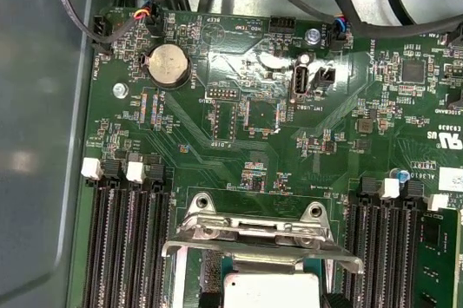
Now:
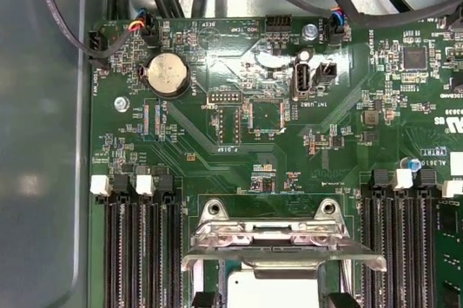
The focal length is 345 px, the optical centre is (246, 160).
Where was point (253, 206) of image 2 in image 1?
[241, 202]
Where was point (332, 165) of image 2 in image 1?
[322, 169]
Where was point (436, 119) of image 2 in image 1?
[429, 133]
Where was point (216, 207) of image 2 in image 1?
[205, 201]
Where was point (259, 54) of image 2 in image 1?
[260, 53]
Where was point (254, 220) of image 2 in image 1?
[241, 217]
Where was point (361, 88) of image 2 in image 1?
[358, 96]
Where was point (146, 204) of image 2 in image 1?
[135, 191]
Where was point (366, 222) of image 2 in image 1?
[350, 228]
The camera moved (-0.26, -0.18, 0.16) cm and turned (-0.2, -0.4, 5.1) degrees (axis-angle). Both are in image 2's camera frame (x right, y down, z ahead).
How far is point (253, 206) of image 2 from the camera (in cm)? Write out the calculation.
Match in image 1: (241, 202)
Lens distortion: small
Corrected for the turn = (241, 202) rotated by (0.2, 0.4, -5.1) degrees = (247, 201)
Shift in x = 247 - 253 = -6 px, too small to triangulate
Estimated depth ≈ 16.8 cm
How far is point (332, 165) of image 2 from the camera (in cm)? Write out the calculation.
Match in image 1: (322, 169)
Lens distortion: small
Corrected for the turn = (322, 169) rotated by (0.2, 0.4, -5.1) degrees = (325, 161)
Shift in x = 325 - 332 = -7 px, too small to triangulate
Estimated depth ≈ 16.8 cm
